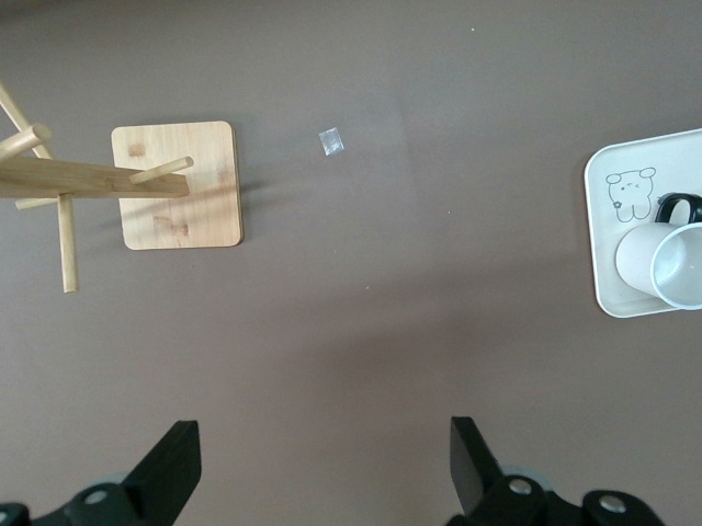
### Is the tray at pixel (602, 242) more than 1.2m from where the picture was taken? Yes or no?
no

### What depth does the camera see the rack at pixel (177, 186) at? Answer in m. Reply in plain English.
Looks like 0.526m.

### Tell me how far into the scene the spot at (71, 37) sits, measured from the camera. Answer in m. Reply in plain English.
It's roughly 0.538m from the lens.

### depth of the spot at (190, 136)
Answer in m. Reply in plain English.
Maybe 0.542m.

